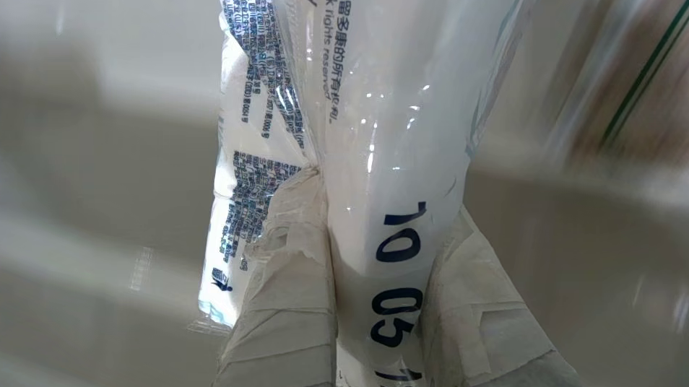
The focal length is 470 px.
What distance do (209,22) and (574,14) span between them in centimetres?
20.5

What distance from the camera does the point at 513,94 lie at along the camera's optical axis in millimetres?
259

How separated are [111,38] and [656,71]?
32.6 centimetres

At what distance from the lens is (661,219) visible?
245 mm

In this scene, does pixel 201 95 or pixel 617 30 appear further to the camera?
pixel 201 95

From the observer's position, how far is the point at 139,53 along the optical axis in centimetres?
32.0

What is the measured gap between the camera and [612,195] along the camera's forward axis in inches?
10.01

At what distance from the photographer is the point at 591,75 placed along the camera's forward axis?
9.16 inches

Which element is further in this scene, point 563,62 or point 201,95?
point 201,95

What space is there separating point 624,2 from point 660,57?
3.1cm

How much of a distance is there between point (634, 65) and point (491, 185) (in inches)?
3.60

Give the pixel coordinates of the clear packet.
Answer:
(679,77)

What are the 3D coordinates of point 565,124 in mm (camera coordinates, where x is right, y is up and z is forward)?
(116, 36, 251)

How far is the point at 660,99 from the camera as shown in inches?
8.12

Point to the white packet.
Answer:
(383, 90)

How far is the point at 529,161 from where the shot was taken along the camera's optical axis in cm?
26.7

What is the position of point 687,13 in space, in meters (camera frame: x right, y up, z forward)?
(0.137, 0.072, 0.191)

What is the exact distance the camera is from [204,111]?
1.057ft
